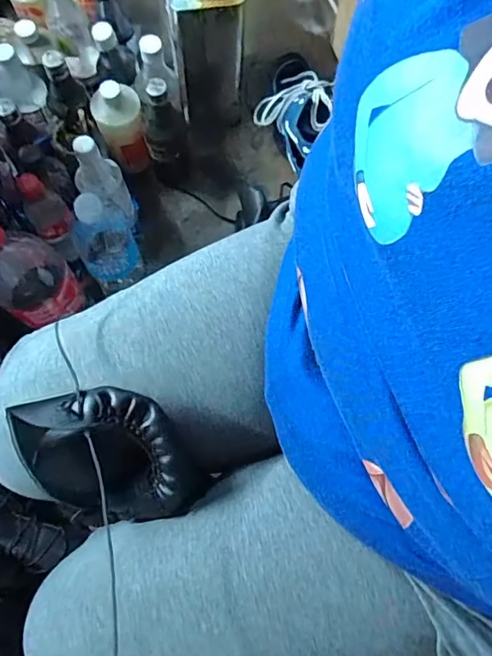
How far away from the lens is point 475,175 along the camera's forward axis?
0.142m

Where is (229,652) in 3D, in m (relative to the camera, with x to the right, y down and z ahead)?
(-0.010, 0.187, 0.267)

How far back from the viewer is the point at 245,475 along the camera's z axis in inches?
13.69

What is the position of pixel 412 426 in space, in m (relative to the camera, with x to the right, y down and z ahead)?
(0.067, 0.040, 0.192)

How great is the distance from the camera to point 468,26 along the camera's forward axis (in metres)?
0.147

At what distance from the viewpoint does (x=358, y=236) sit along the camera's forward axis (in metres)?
0.196

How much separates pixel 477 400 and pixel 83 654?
26.3 cm

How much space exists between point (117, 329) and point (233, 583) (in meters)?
0.178

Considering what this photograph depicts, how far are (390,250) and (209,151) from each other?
2.713ft

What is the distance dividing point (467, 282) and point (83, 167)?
2.249 feet

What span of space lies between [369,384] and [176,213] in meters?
0.708

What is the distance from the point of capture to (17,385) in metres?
0.321

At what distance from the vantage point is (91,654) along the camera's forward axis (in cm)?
26.7

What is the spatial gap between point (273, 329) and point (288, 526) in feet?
0.409

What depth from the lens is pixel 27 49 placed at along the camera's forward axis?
2.583 ft

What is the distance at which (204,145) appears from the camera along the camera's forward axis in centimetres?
94.4

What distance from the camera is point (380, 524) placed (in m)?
0.255

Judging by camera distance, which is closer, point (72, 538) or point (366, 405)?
point (366, 405)

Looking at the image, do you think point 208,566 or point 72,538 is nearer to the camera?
point 208,566

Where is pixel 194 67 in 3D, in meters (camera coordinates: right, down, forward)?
(-0.091, -0.461, 0.921)

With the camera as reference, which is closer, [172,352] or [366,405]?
[366,405]

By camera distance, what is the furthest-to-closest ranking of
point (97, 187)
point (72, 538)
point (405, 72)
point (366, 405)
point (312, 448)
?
1. point (97, 187)
2. point (72, 538)
3. point (312, 448)
4. point (366, 405)
5. point (405, 72)

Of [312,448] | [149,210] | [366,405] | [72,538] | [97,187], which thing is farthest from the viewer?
[149,210]
